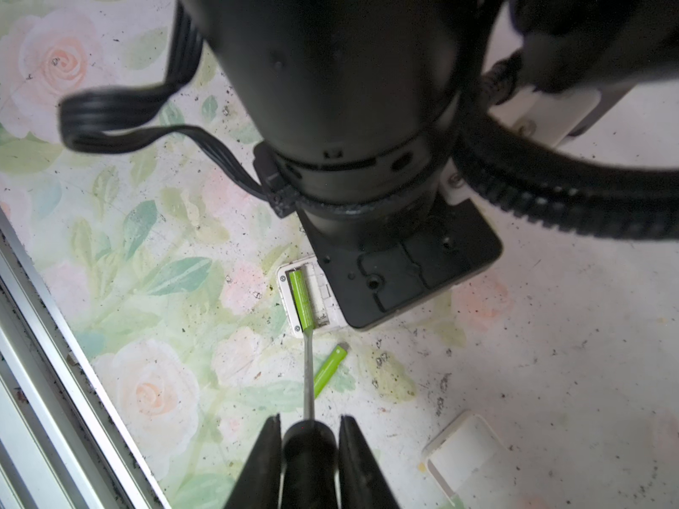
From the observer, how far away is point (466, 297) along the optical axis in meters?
0.241

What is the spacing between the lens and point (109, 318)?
8.01 inches

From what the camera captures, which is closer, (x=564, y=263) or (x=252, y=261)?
(x=252, y=261)

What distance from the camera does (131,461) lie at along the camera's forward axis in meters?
0.194

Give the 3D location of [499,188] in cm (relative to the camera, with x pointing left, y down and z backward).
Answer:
(-4.2, -1.6, -8.2)

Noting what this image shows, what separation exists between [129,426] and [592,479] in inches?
14.07

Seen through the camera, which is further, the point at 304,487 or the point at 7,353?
the point at 7,353

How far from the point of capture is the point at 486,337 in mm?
238

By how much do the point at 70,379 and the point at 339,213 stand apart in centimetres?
25.8

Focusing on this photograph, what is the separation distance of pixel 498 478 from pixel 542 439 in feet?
0.147

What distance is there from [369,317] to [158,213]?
0.200 m

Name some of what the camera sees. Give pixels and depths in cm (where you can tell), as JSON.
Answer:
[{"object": "white battery cover", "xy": [465, 450], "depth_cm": 22.0}, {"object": "screwdriver", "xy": [309, 374]}]

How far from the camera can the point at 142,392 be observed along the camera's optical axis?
19.9cm

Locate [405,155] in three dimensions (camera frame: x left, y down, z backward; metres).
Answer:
(-0.016, -0.022, -0.073)

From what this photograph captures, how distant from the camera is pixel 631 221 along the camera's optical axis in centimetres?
6.9

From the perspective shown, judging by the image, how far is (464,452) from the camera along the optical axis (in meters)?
0.220

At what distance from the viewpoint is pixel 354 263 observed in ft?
0.396
